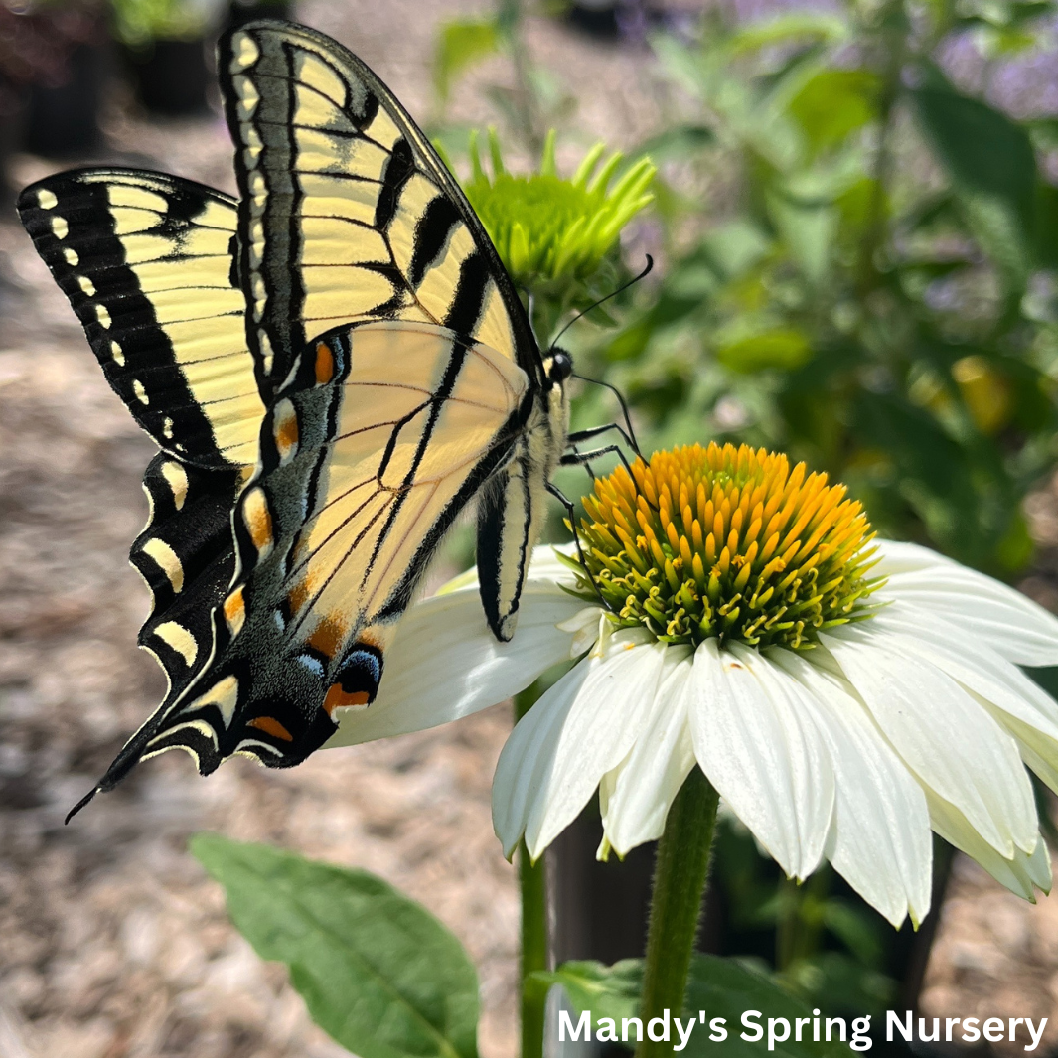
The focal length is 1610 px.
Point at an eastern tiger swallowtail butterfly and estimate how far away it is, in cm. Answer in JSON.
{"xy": [304, 395], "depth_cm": 20.9}
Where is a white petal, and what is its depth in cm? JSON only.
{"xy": [868, 800], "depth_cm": 17.7}
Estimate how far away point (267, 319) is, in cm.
21.3
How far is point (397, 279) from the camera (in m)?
0.22
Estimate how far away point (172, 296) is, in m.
0.22
